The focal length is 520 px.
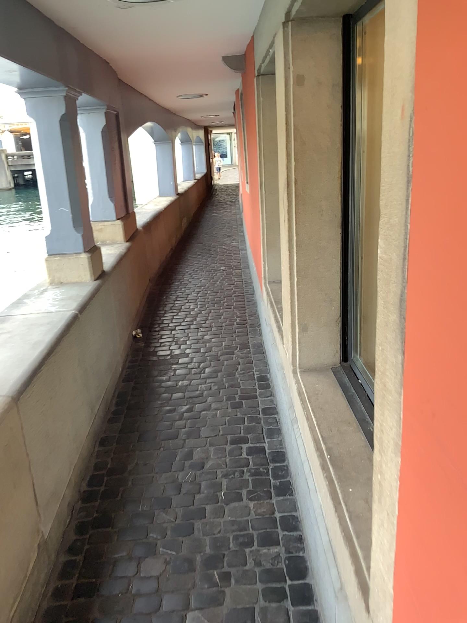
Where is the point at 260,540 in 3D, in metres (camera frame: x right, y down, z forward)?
(0.11, 0.91, 2.00)

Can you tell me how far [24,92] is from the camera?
2.86m

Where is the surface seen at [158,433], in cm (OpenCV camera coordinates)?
(-40, 69, 280)

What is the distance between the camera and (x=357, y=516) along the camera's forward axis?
138 cm

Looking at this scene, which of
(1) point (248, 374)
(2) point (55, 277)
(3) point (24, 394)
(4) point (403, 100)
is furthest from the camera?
(1) point (248, 374)

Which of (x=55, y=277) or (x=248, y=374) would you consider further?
(x=248, y=374)

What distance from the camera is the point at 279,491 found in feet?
7.44

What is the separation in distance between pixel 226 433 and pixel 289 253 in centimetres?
113

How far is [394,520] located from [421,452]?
0.74ft

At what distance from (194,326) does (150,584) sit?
2.65 meters

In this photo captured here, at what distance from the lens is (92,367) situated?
9.32 feet

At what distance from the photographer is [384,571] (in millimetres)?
914

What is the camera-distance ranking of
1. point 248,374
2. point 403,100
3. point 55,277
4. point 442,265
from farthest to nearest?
point 248,374, point 55,277, point 403,100, point 442,265

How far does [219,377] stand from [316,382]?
1378 mm

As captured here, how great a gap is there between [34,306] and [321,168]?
65.2 inches

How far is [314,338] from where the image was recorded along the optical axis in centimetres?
220

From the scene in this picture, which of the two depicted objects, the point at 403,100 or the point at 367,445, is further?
the point at 367,445

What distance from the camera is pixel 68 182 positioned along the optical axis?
3.14m

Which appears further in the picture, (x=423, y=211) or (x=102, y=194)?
(x=102, y=194)

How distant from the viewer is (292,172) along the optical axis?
2010 millimetres

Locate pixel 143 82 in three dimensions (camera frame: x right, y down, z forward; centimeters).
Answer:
(-85, -213, 498)

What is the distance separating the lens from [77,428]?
2.46 meters

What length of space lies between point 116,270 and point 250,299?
4.59 feet
